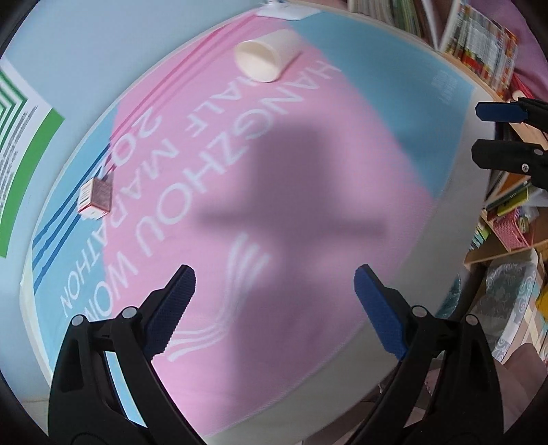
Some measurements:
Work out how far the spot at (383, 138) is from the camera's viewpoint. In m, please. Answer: I'd say 0.206 metres.
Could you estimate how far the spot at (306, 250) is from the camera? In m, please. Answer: Its depth is about 0.183 metres.
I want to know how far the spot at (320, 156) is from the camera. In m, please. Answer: I'd estimate 0.208 metres.
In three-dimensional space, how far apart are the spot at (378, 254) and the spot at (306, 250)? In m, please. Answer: Approximately 0.067 metres.
